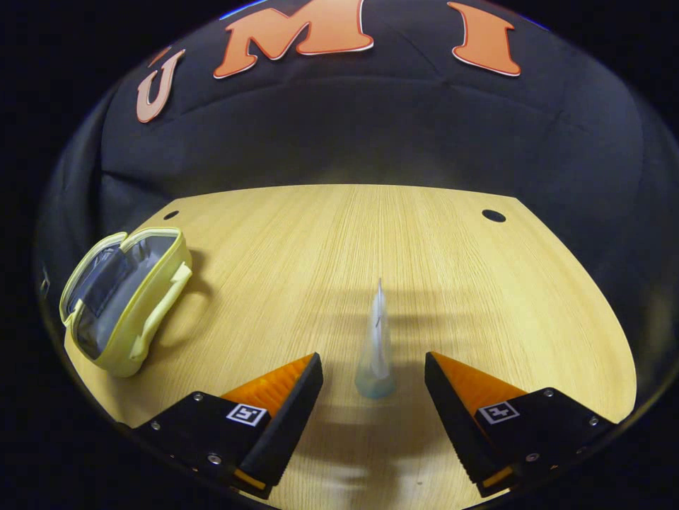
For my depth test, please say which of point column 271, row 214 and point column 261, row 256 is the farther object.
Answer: That's point column 271, row 214.
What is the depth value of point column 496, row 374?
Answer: 15.2 cm from the camera.
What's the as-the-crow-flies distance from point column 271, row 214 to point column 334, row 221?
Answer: I get 14.0 cm.
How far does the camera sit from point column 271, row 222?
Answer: Point column 271, row 222 sits about 42.5 cm away.
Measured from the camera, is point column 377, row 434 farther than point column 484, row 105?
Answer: no
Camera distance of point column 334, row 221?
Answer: I'd say 40.7 cm.
